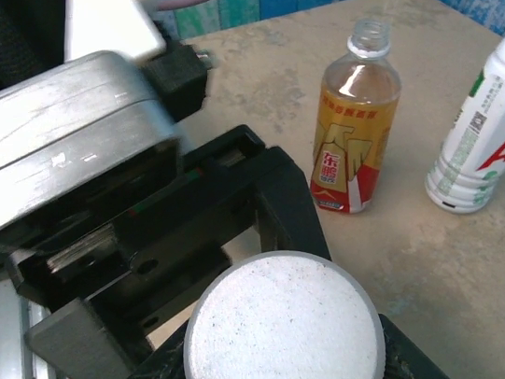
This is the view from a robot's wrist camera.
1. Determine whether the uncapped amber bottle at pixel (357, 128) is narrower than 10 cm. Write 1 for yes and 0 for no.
1
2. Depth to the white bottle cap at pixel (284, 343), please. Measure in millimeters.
70 mm
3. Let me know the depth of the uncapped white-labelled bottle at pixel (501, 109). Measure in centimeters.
28.3 cm
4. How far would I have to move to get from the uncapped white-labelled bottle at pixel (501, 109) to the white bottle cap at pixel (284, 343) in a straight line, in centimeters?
29.2 cm
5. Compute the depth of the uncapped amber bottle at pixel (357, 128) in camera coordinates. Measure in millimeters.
294 mm
